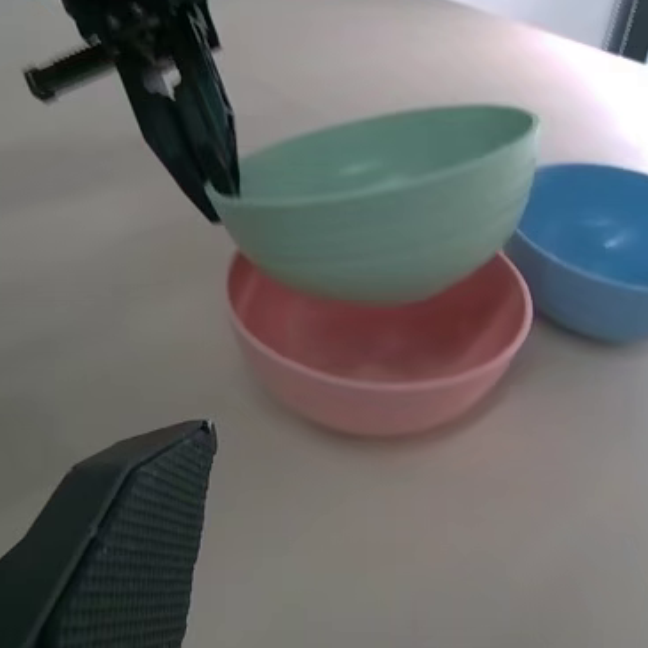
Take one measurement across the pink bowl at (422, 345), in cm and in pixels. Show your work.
Actual size ≈ 11.2 cm
Edge pixels: (242, 345), (521, 345)
Apparent size = 521 - 242 = 279 px
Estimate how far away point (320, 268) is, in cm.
25.6
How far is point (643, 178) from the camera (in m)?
0.39
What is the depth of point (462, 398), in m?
0.28
